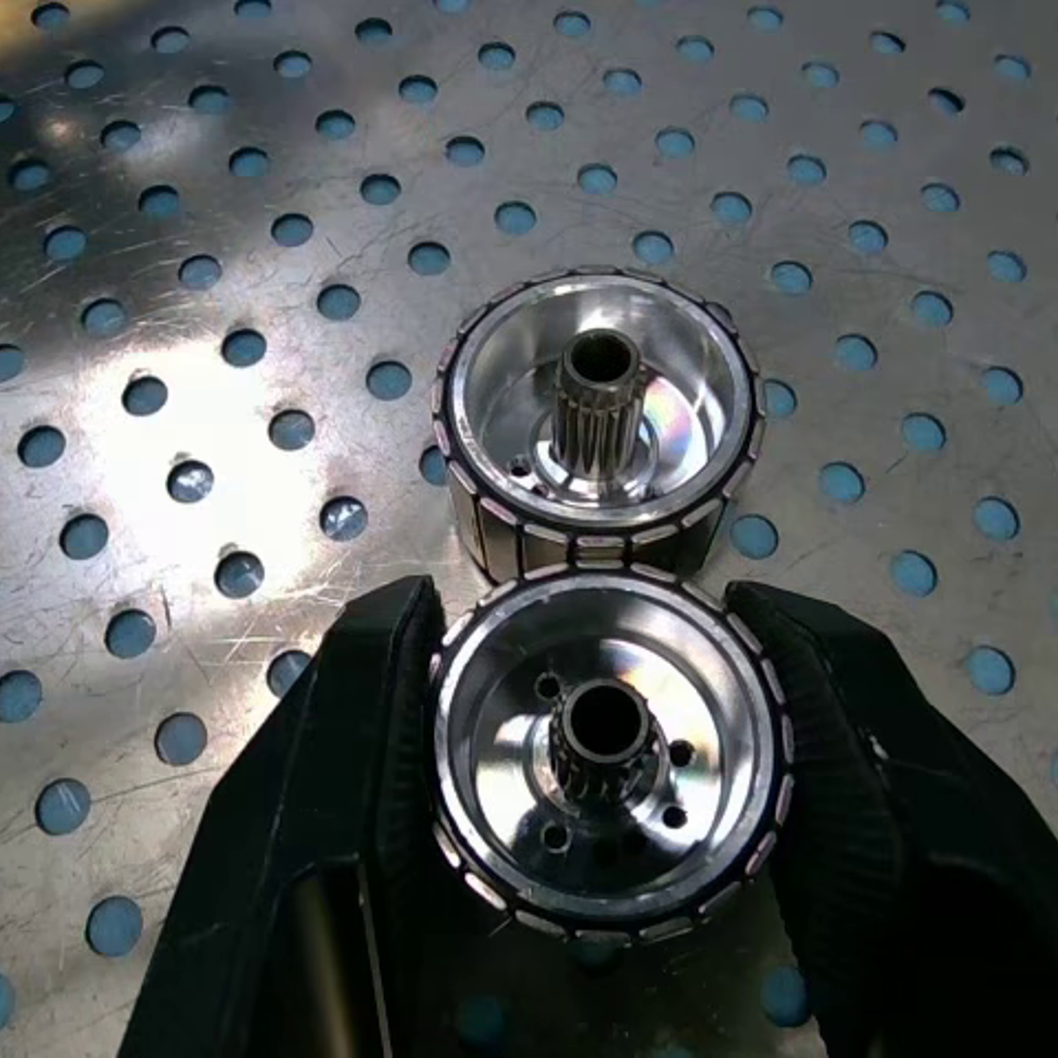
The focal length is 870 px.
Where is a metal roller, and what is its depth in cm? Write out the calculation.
Location: (609, 739)
Opposite edges: (610, 569), (610, 942)
Span in pixels = 942 - 569 = 373 px
Physical span ≈ 3.5 cm
Distance = focal length × physical span / span in pixels = 870 × 3.5 / 373 = 8.2 cm
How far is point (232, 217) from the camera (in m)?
0.134
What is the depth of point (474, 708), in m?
0.087
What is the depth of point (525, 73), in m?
0.145
